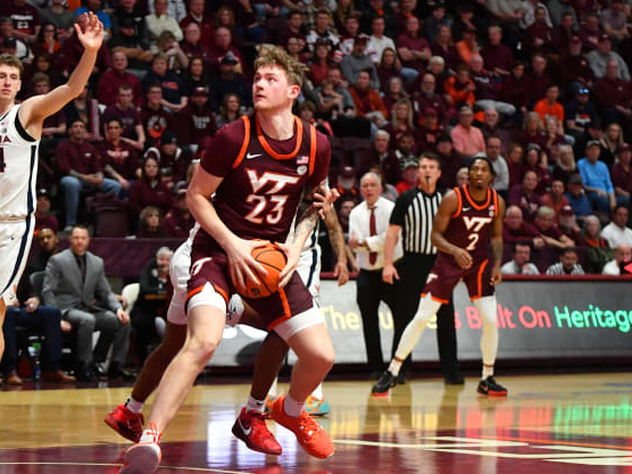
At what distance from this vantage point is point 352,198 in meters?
15.0

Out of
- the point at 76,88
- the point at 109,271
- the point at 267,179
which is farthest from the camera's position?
the point at 109,271

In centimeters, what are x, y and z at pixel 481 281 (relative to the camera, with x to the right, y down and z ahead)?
(159, 43, 1114)

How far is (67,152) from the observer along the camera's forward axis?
14.3 metres

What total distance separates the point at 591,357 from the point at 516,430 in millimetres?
7567

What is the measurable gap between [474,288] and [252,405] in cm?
520

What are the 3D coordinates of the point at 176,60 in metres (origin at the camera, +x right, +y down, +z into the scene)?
(-2.07, -2.62, 17.22)

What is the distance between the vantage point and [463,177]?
1437 cm

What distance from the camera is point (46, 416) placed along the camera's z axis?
843cm

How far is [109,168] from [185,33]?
3752 mm

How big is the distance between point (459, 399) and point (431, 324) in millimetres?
3629

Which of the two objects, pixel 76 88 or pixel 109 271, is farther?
pixel 109 271

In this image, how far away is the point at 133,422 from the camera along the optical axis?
638 centimetres

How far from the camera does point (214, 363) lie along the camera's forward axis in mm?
12744

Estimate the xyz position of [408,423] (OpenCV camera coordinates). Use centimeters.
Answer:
(65, 131, 815)

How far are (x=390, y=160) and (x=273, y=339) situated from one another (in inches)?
417

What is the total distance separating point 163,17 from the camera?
17717mm

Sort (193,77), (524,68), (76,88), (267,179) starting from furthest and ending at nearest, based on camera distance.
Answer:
(524,68) → (193,77) → (76,88) → (267,179)

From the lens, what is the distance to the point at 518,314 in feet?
47.7

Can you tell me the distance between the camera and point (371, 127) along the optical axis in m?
17.6

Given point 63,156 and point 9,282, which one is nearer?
point 9,282

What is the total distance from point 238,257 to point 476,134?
13.4m

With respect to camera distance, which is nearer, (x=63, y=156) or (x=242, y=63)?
(x=63, y=156)
